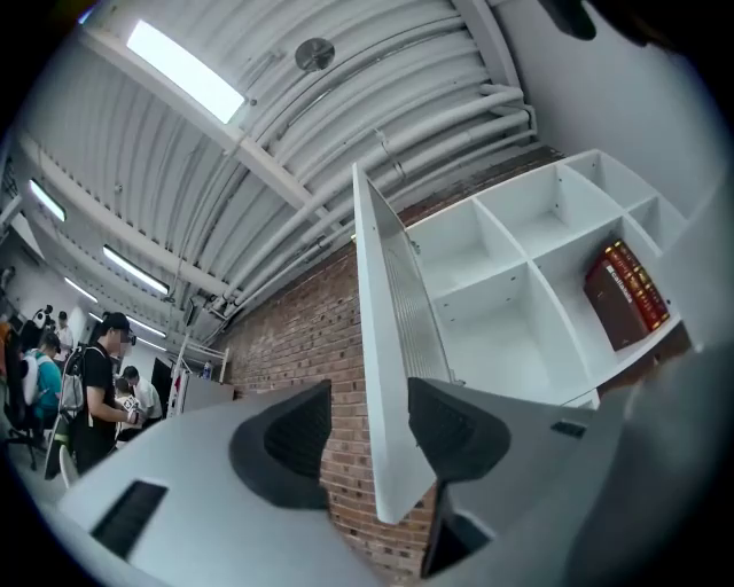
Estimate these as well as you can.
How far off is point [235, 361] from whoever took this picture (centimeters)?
179.5
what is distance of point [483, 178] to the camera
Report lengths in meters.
0.898
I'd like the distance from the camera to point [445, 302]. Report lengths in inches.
17.8
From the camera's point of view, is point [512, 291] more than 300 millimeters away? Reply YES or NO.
YES
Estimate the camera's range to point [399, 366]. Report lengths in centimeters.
14.2
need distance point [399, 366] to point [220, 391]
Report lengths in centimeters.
213.1
